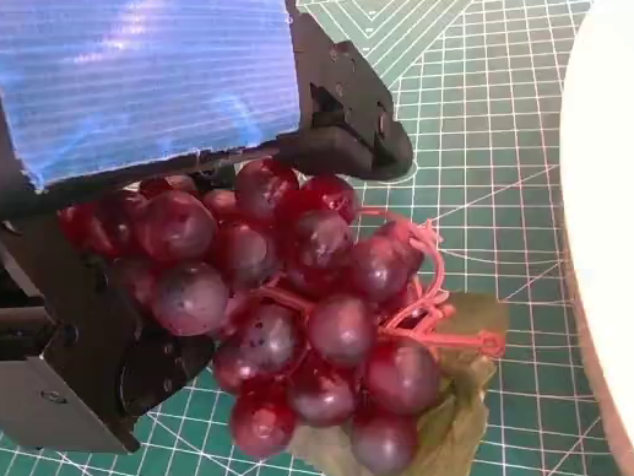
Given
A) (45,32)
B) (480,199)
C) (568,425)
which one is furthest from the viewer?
(480,199)

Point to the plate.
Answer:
[630,206]

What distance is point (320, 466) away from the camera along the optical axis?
13.4 cm

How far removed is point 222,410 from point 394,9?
241 mm

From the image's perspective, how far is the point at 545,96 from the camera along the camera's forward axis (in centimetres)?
20.9

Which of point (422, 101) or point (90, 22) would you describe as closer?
point (90, 22)

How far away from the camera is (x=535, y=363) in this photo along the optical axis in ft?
0.463

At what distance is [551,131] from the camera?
196 mm

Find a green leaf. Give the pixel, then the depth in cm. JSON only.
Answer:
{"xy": [434, 452], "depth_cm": 12.0}

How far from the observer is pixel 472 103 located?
216mm

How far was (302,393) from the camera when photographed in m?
0.114

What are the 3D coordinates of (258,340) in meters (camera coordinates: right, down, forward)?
(-0.014, 0.024, 0.113)

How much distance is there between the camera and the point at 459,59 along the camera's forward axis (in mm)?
237

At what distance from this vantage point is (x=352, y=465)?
0.129 m

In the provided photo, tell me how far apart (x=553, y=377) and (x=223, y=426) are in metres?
0.098

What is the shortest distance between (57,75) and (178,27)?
0.057ft

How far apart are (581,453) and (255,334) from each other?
0.089 metres

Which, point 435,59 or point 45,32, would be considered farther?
point 435,59

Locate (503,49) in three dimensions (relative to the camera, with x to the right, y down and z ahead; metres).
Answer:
(0.091, -0.092, 0.235)
